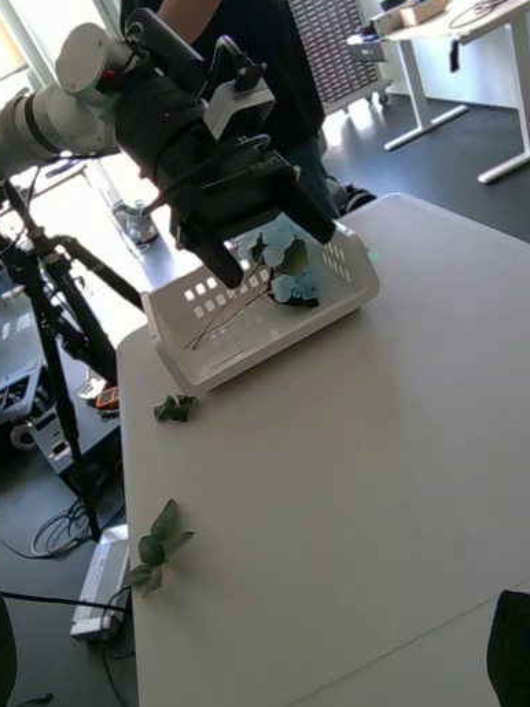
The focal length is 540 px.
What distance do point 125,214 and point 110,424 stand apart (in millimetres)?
2232

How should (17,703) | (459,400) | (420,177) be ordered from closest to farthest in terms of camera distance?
(459,400) < (17,703) < (420,177)

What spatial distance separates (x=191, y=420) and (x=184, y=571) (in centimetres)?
26.9

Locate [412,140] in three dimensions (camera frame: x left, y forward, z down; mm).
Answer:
(-960, 3531, -1392)

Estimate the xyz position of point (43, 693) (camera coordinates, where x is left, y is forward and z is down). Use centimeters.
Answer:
(61.3, 146.5, 94.2)

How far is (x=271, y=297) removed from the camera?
1.009 metres

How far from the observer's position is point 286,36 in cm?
126.2

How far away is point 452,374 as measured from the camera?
704 mm

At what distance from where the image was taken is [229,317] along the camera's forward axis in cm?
104.6

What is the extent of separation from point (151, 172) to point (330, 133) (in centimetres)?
427.9

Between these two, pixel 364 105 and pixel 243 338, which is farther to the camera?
pixel 364 105

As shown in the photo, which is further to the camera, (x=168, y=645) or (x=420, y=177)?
(x=420, y=177)

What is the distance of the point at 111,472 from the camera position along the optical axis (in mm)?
2053

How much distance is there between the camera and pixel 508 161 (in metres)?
2.695

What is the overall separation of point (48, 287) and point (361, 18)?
3799mm

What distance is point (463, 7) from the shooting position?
2.609m

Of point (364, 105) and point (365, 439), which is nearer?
point (365, 439)

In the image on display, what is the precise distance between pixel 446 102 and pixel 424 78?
24.5 cm

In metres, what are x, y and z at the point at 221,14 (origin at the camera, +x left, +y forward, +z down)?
(0.097, 1.189, -0.765)

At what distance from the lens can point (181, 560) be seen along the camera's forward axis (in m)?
0.643

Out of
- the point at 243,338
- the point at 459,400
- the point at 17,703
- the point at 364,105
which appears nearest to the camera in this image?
the point at 459,400

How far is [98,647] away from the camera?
4.954 ft

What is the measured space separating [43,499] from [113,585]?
2.541 ft
